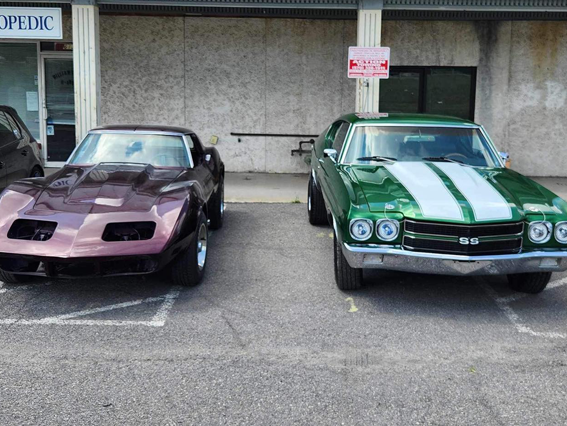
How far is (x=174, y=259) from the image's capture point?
557 centimetres

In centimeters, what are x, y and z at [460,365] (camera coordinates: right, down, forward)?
(112, 97, 425)

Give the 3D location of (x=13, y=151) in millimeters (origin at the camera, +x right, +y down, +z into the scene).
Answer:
(-3261, -737, 8116)

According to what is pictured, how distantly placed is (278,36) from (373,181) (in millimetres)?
7699

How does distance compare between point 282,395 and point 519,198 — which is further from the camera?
point 519,198

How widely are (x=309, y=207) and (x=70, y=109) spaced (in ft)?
22.1

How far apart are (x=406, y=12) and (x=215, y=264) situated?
720cm

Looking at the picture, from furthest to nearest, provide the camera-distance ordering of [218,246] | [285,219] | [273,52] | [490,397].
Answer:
[273,52] > [285,219] > [218,246] > [490,397]

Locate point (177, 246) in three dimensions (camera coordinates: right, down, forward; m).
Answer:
(-0.83, 0.26, 5.27)

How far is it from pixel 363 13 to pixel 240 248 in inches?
186

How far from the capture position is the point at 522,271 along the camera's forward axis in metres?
5.17

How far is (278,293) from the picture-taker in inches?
227

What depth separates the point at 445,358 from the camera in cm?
436

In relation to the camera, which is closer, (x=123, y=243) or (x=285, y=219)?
(x=123, y=243)

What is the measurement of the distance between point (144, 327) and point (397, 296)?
6.99 feet

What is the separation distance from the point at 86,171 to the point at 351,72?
16.5ft

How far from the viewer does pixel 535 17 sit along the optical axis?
40.3 ft

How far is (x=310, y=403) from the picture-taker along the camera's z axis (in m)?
3.70

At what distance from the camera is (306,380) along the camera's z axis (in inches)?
158

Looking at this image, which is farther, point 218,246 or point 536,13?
point 536,13

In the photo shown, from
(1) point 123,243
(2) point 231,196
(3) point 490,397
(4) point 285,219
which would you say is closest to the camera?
(3) point 490,397

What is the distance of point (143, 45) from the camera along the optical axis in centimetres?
1277

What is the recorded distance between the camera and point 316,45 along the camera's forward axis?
12806mm
